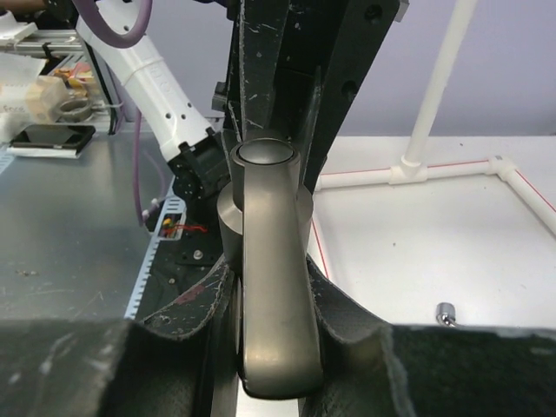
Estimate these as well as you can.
**What's the distance from my viewpoint to the small silver fitting seen at (446,313)?**
around 420 mm

**What's the distance from my viewpoint to the point at (192,122)?**
around 441 mm

**What's the distance from my viewpoint to the point at (147,281)?**
around 474 mm

**What's the distance from my viewpoint to the point at (198,386)?**
around 57 mm

**What's the distance from my viewpoint to the point at (140,278)?**
around 479 mm

**What's the distance from my viewpoint to the point at (536,21)?**
around 622 mm

**The point at (39,261): more than 320 mm from the lens or not?**
yes

**Tell me the distance from the camera to the point at (289,280).**
around 83 mm

